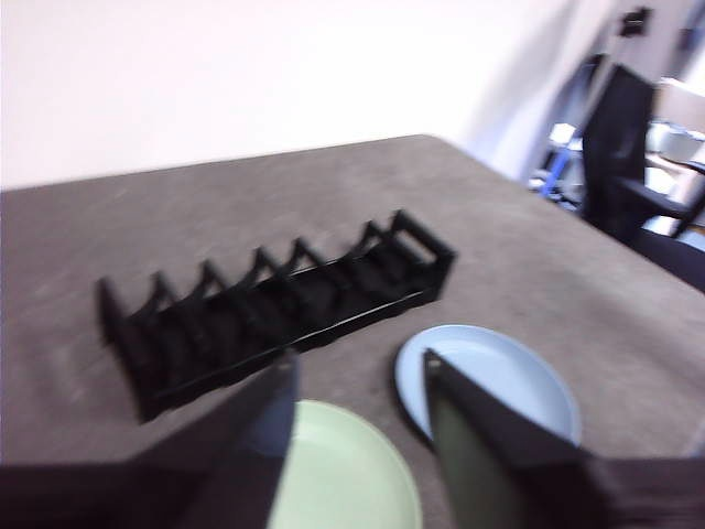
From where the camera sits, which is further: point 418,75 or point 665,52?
point 665,52

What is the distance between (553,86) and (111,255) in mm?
1295

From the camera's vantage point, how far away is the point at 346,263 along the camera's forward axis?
2.229 ft

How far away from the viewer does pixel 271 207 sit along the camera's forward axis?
2.578 ft

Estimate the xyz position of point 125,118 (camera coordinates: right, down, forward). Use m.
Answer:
(-0.343, -0.214, 0.732)

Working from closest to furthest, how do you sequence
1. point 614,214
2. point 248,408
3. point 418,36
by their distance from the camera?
point 248,408, point 418,36, point 614,214

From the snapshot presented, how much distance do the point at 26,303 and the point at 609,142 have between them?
1.600 metres

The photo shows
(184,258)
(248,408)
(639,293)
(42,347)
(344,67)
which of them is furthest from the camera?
(344,67)

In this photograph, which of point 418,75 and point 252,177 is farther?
point 418,75

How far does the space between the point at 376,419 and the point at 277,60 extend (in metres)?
0.619

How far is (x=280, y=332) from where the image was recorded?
539 millimetres

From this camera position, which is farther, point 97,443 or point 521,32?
point 521,32

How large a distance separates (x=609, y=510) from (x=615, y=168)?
1.774m

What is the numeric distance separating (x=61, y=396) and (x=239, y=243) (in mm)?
300

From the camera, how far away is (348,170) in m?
0.949

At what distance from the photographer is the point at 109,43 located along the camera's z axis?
2.175 feet

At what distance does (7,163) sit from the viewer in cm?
66.3

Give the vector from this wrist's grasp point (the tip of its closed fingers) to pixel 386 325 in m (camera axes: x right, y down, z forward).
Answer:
(0.032, 0.049, 0.491)

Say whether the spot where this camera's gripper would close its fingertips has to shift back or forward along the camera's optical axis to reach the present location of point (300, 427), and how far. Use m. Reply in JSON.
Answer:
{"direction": "forward", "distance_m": 0.335}

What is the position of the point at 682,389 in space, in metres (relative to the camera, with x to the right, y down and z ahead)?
(0.416, 0.161, 0.650)

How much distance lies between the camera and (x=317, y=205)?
0.820m

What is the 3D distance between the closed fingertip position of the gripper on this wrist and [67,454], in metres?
0.395

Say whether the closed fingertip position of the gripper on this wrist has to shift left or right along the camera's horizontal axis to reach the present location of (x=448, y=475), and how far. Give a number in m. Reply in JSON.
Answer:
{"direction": "right", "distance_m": 0.019}

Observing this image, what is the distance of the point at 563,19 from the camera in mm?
1278

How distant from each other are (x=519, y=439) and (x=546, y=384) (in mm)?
555

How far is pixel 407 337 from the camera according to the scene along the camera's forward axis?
2.021ft

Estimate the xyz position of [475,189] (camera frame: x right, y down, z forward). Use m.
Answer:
(0.229, -0.153, 1.001)
